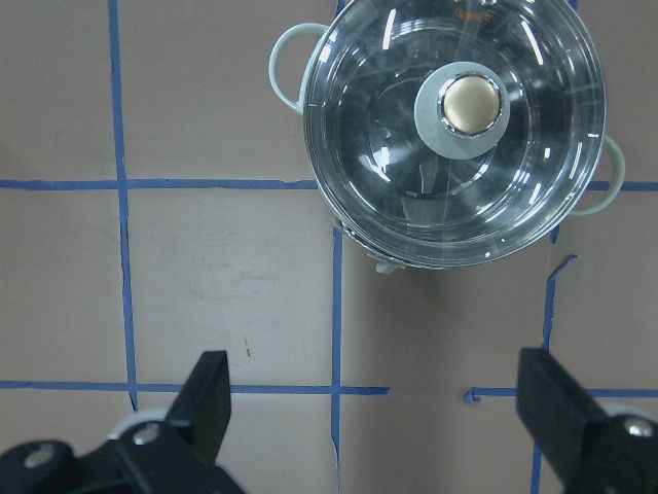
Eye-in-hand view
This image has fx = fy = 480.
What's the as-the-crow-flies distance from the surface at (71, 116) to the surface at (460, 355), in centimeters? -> 45.9 cm
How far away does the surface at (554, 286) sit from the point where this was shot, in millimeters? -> 487 mm
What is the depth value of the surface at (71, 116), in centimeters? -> 47.0 cm
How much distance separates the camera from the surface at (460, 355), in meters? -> 0.494 m
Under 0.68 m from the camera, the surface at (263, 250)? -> yep
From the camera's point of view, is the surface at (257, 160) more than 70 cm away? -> nope
